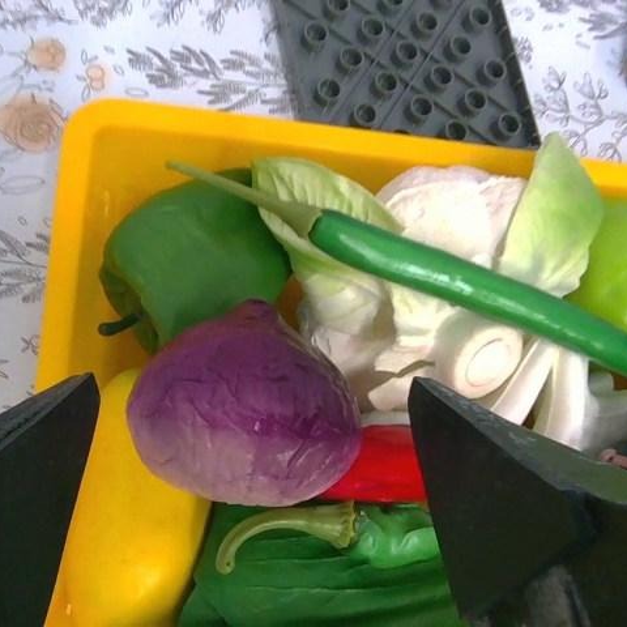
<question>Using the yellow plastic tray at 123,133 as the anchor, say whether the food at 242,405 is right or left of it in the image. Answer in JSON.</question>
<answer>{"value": "right"}</answer>
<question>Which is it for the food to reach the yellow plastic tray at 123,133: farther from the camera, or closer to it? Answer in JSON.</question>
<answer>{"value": "farther"}</answer>
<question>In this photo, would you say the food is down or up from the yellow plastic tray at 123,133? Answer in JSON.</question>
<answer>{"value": "down"}</answer>
